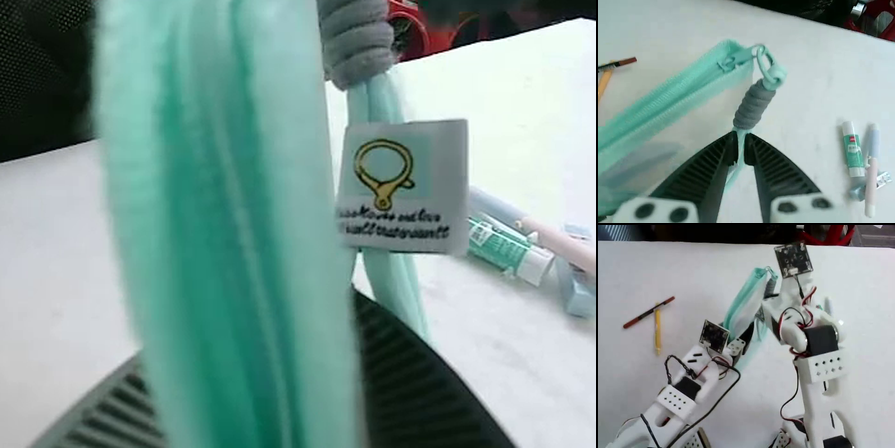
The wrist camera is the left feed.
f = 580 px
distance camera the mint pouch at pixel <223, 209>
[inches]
approx. 4.8 inches

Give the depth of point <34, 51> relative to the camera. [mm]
approx. 509 millimetres

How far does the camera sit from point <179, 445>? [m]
approx. 0.118 metres

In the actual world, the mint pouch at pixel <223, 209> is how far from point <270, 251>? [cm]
approx. 1.3 centimetres

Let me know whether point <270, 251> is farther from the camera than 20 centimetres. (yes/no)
no

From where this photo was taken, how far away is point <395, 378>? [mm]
approx. 139 millimetres

